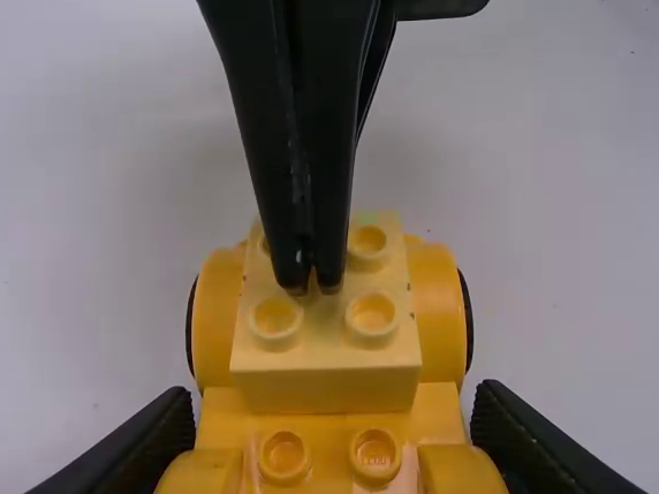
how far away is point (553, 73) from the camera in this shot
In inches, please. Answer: Maybe 8.3in.
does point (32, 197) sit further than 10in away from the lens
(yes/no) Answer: No.
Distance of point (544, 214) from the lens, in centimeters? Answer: Around 15.0cm.
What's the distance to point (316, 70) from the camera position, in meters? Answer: It's 0.061m away.
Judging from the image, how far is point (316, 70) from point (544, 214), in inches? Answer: approx 4.6in
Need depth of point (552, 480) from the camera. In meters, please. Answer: About 0.061m.
